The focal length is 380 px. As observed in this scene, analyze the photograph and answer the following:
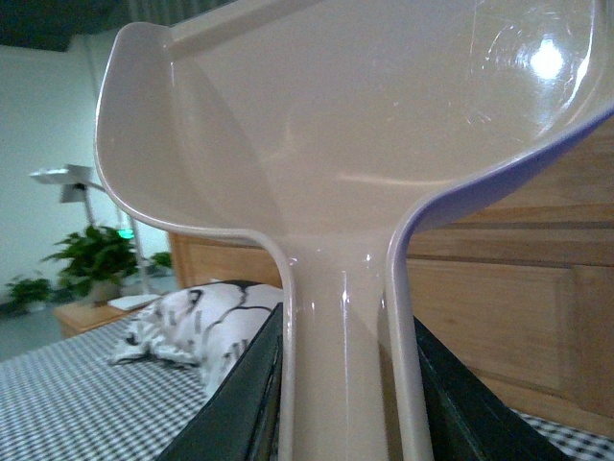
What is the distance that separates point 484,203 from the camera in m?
0.102

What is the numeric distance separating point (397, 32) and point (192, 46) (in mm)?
122

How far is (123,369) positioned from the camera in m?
0.987

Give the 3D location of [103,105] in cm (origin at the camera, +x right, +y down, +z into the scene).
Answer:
(-9.7, -6.2, 18.2)

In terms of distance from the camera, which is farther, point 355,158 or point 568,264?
point 568,264

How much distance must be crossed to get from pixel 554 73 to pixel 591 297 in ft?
1.755

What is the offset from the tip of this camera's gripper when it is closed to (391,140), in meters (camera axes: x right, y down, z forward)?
(0.029, -0.064, 0.068)

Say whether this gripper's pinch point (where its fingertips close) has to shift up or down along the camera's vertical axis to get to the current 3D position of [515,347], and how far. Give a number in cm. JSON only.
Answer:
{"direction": "down", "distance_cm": 16.5}

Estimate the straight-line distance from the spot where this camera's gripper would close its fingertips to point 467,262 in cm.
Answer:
62.1

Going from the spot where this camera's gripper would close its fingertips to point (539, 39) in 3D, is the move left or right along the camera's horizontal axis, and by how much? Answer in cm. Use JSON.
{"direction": "right", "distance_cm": 8.5}

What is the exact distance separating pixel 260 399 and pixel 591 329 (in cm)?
65.9

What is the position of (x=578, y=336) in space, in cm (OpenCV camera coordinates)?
(40.9, 15.2, 57.1)

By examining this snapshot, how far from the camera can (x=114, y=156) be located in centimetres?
17.4

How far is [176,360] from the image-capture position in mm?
935

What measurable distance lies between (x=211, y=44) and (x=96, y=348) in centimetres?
118.8

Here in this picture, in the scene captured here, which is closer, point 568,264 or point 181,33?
point 181,33

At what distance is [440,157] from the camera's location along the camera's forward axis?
159 millimetres

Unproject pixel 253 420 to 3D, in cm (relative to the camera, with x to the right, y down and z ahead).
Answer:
(-0.9, 3.2, 6.5)

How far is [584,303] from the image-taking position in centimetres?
55.8

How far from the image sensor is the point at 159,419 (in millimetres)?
740

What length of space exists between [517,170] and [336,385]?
0.210 ft

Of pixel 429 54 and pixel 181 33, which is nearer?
pixel 429 54

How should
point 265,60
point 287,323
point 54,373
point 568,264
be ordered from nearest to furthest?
point 287,323
point 265,60
point 568,264
point 54,373

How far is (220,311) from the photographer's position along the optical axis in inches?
31.52

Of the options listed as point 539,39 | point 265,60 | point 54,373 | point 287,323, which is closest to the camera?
point 287,323

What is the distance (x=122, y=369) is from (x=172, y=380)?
0.627 ft

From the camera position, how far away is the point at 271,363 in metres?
0.077
